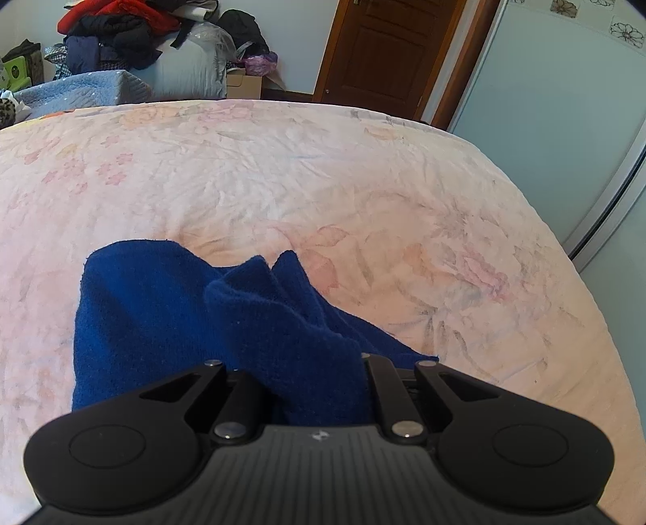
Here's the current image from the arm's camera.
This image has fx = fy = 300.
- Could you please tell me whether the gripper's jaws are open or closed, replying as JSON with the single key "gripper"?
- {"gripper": "open"}
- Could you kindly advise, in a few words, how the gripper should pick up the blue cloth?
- Gently pinch a raised fold.
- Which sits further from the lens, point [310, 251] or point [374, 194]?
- Point [374, 194]
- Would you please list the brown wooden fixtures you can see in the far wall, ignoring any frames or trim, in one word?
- Door
